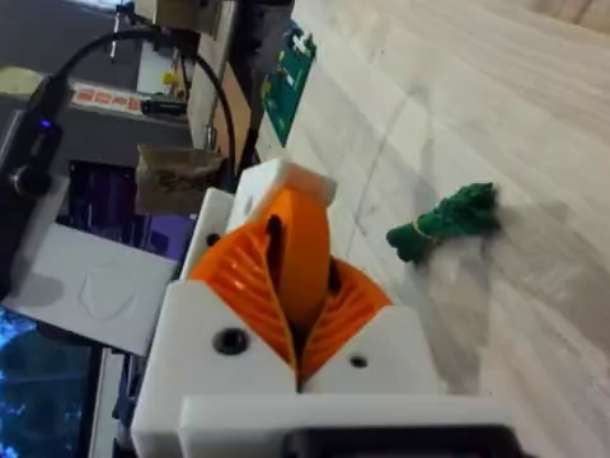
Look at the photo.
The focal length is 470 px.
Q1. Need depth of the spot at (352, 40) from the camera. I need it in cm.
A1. 53.6 cm

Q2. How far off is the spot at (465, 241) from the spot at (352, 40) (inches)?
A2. 12.4 in

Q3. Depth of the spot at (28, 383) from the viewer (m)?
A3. 3.416 m

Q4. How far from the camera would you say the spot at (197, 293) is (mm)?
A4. 159 mm

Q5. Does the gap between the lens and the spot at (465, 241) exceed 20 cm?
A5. yes

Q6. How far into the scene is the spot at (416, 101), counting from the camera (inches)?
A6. 15.9 in

